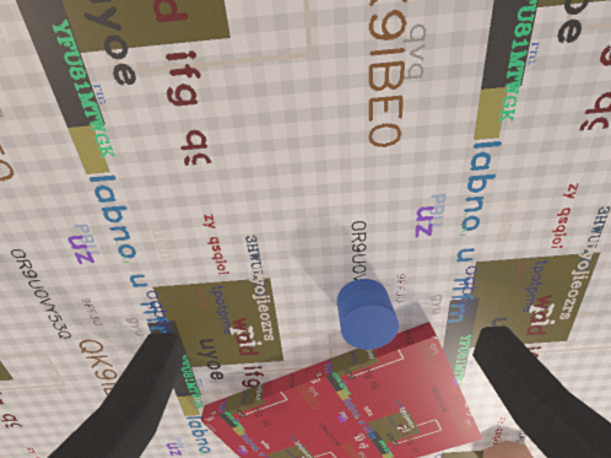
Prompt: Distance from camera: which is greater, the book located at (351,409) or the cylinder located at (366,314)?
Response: the book

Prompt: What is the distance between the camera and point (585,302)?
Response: ~22 cm

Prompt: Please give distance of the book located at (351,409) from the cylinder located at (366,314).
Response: ~11 cm

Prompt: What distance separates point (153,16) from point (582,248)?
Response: ~27 cm

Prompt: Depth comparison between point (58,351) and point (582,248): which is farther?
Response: point (58,351)

